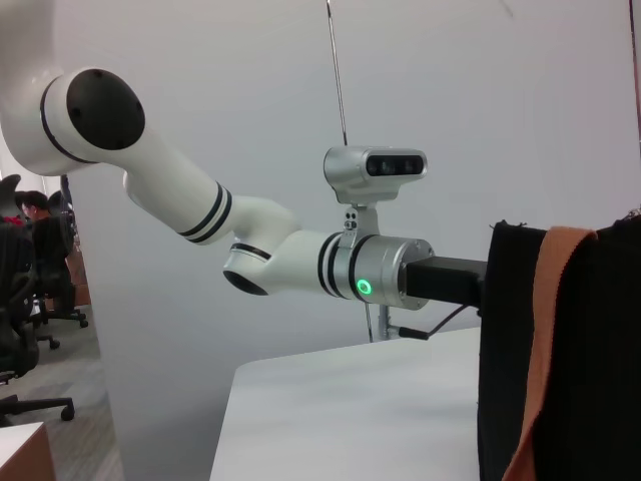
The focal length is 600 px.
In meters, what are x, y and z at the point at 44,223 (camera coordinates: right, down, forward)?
(-1.552, -0.100, 3.362)

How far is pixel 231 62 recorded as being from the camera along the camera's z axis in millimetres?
800

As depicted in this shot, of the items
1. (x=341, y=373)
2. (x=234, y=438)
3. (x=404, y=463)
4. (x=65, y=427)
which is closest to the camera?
(x=404, y=463)

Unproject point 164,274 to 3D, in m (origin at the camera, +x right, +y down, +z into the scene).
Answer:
(-0.224, 0.044, 0.839)

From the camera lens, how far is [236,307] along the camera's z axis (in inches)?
33.37

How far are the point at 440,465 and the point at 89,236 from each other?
0.559 m

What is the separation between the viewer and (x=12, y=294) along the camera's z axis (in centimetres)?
258.8

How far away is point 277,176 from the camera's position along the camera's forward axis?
0.820m

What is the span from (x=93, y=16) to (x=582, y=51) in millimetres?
641

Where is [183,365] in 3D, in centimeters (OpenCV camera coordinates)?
(-20.2, 17.3, 85.7)

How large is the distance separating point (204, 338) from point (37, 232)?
2.882 metres

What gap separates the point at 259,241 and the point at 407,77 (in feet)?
1.130

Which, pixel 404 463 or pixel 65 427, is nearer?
pixel 404 463

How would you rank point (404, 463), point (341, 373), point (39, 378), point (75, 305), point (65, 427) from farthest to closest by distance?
point (75, 305) > point (39, 378) > point (65, 427) > point (341, 373) > point (404, 463)

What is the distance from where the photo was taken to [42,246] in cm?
341.6

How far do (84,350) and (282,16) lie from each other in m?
3.102

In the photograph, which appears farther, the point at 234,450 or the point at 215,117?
the point at 215,117

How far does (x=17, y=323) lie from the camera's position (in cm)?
263.7

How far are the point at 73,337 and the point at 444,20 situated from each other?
3.523 m

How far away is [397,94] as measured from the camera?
0.813 m

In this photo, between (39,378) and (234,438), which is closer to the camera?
(234,438)

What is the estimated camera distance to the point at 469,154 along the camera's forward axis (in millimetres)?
826

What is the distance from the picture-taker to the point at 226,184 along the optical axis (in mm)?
819
